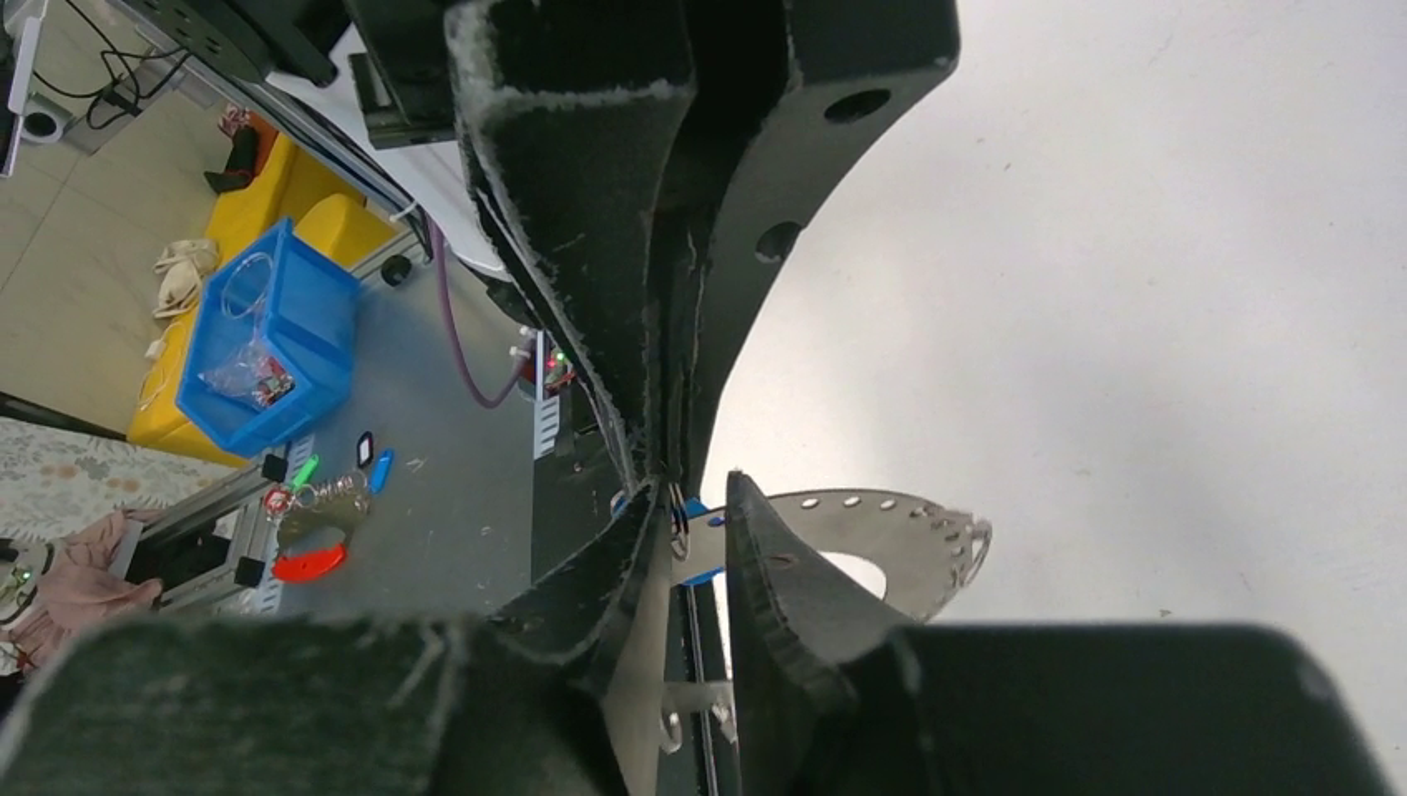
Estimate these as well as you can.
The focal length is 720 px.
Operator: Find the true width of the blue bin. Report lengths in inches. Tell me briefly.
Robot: About 9.5 in across.
